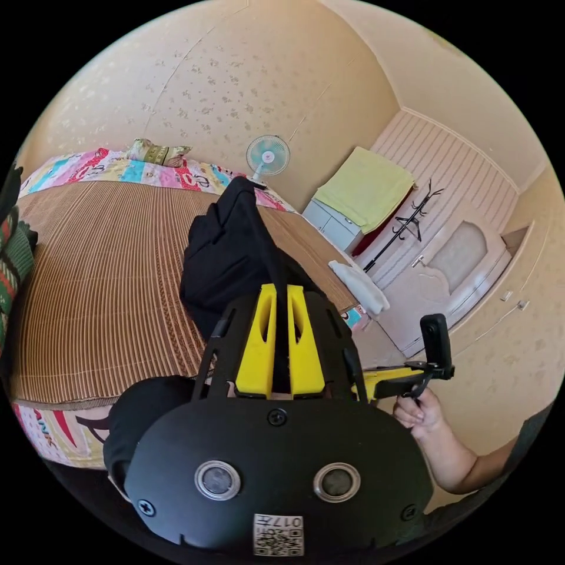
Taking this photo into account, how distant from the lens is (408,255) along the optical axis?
2.27 m

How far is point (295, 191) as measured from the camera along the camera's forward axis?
2463 mm

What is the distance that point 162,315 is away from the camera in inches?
11.91

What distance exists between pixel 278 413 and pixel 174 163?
5.754 feet

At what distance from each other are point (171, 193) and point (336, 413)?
1.08 meters

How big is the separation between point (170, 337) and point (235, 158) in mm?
2122

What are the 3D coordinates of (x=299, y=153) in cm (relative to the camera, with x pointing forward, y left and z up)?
(193.7, -21.0, 193.9)

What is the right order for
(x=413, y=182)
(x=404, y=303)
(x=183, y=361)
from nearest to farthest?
(x=183, y=361), (x=413, y=182), (x=404, y=303)

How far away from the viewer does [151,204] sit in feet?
1.83

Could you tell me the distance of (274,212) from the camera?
1230 millimetres

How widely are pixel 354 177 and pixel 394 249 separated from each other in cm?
137.4

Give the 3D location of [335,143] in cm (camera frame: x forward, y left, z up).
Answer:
(201.6, -82.1, 235.6)

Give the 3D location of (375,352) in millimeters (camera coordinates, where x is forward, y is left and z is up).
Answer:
(2140, -1347, -952)

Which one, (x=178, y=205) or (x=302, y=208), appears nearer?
(x=178, y=205)

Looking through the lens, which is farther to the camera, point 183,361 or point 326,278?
point 326,278

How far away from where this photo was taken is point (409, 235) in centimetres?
214.9

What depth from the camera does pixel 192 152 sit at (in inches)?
48.82

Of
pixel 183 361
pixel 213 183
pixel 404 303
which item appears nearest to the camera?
pixel 183 361

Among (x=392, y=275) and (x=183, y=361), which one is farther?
(x=392, y=275)

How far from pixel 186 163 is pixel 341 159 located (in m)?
2.54

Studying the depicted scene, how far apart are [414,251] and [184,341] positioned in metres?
3.09

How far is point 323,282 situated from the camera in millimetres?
808

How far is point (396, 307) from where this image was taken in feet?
8.17
